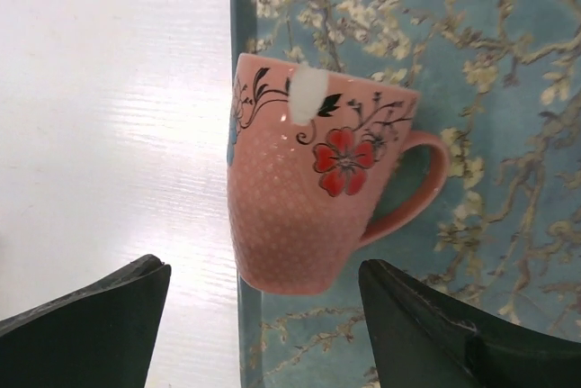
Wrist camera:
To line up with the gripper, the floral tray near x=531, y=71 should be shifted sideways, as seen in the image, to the left.
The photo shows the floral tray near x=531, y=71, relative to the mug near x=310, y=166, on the right.
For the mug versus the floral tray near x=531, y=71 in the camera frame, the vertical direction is down.
